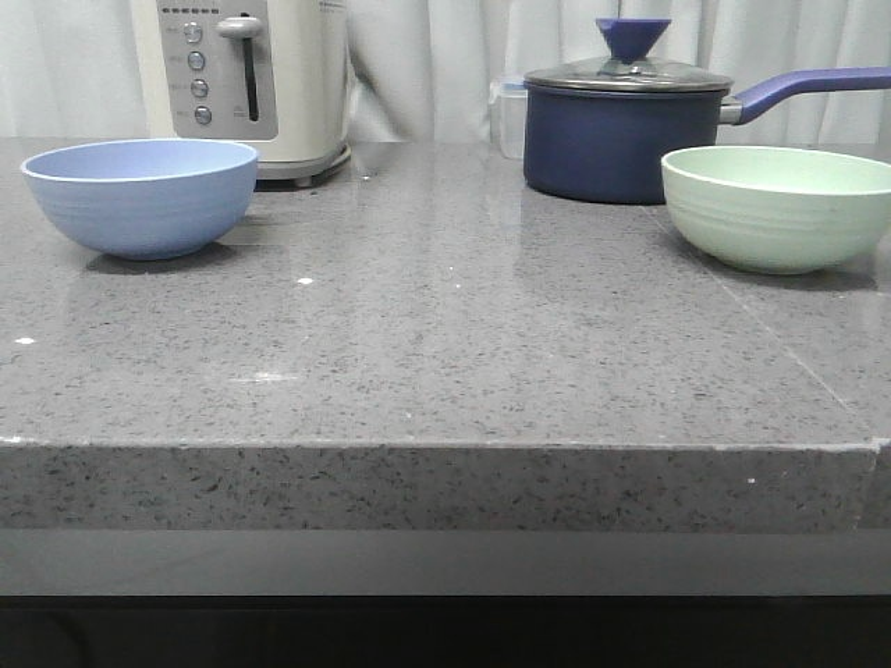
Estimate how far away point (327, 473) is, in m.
0.25
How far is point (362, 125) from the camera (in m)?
0.88
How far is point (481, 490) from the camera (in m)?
0.25
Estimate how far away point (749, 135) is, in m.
0.83
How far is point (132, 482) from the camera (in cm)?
25.0
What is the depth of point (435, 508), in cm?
25.5
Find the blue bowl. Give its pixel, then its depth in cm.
(137, 199), 37.1 cm
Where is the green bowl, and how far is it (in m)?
(762, 209), 0.355 m
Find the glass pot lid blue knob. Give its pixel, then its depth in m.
(632, 38), 0.551 m
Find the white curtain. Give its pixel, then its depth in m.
(418, 70), 0.837 m
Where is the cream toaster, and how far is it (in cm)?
(266, 78), 54.3 cm
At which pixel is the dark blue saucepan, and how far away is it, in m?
(586, 146), 0.533 m
